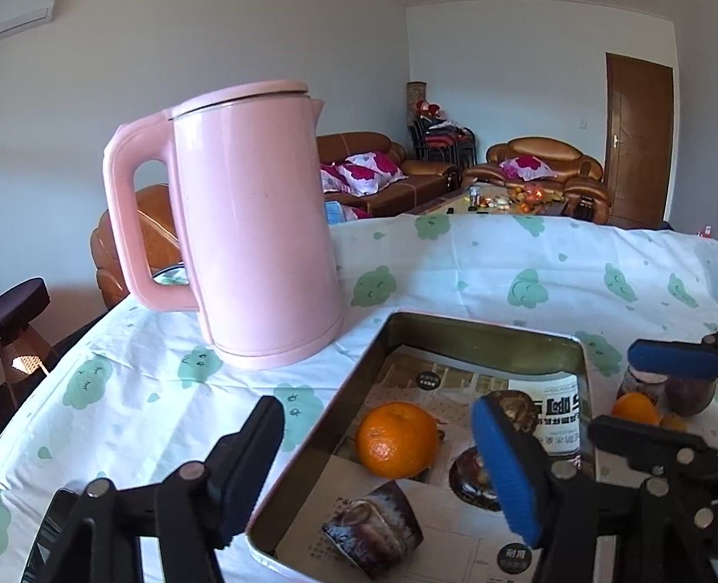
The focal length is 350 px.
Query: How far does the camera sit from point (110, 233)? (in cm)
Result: 128 centimetres
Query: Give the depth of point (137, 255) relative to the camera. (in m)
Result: 0.23 metres
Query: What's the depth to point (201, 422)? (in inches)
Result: 9 inches
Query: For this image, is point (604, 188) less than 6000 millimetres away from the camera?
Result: Yep
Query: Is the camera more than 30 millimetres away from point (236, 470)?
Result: Yep
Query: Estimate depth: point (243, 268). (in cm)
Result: 25 centimetres
